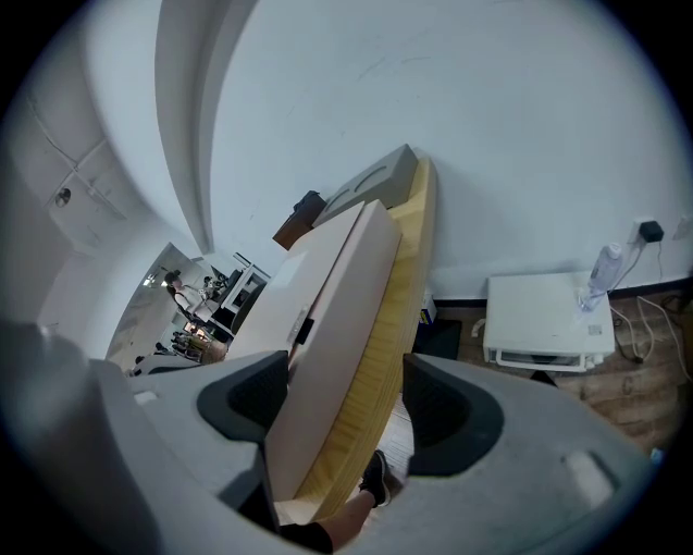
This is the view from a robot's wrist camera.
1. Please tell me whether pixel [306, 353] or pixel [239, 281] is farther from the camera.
pixel [239, 281]
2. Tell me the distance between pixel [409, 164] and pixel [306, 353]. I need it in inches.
14.2 inches
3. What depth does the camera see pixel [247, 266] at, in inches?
70.9 inches
